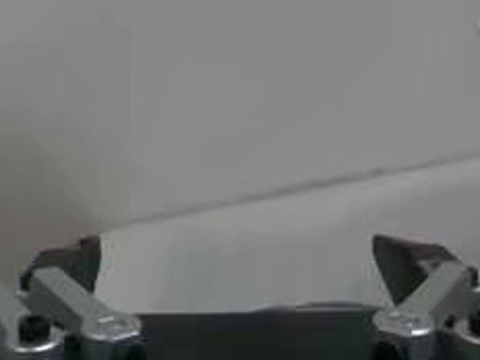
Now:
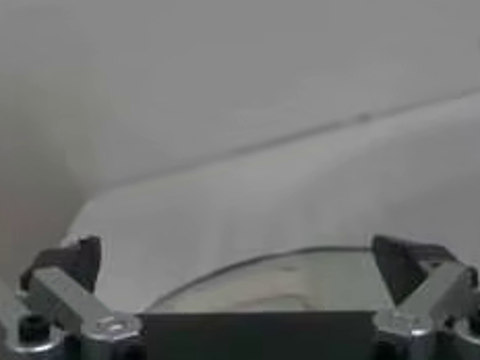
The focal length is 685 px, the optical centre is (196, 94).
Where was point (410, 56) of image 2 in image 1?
[427, 114]
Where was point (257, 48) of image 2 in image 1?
[276, 96]
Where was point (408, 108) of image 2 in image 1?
[423, 165]
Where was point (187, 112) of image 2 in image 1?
[202, 155]
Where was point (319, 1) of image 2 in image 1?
[340, 54]
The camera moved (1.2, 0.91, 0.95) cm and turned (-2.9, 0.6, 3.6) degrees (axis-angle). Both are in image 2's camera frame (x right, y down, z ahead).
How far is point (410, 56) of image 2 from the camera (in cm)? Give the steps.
Same point in image 1: (427, 114)
Lens distortion: small
Without the rotation = (427, 114) rotated by (2.9, -0.6, -3.6) degrees = (419, 65)
Shift in x = 419 − 410 = 9 px, too small to triangulate
Depth ≈ 70.4 cm
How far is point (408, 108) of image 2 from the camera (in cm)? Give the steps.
Same point in image 1: (423, 165)
Lens distortion: small
Without the rotation = (423, 165) rotated by (2.9, -0.6, -3.6) degrees = (417, 116)
Shift in x = 417 − 408 = 9 px, too small to triangulate
Depth ≈ 70.9 cm
